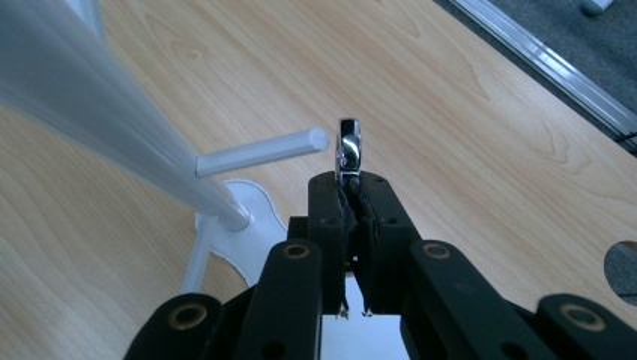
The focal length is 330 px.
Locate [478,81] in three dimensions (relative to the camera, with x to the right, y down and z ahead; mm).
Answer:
(143, -87, 289)

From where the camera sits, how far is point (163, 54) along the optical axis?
28.7 centimetres

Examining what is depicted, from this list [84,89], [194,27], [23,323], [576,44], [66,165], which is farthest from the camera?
[576,44]

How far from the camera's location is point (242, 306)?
0.066 metres

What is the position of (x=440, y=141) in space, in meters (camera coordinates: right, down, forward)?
(0.103, -0.032, 0.274)

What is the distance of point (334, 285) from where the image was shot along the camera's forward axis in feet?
0.259

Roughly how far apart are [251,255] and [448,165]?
0.172m

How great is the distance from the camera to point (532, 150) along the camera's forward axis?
27.4 cm

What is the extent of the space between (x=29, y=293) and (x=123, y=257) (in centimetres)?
6.8

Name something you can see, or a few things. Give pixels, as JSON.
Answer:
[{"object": "shiny metal ring", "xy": [347, 149]}]

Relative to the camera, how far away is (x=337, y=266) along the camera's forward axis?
7.9cm

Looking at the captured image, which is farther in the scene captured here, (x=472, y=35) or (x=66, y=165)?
(x=472, y=35)

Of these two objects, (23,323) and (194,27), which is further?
(194,27)

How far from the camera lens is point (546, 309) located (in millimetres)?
57

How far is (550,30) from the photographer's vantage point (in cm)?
102.3

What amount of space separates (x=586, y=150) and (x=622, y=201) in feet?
0.159

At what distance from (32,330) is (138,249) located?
0.283ft

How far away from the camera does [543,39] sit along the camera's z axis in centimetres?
101.4
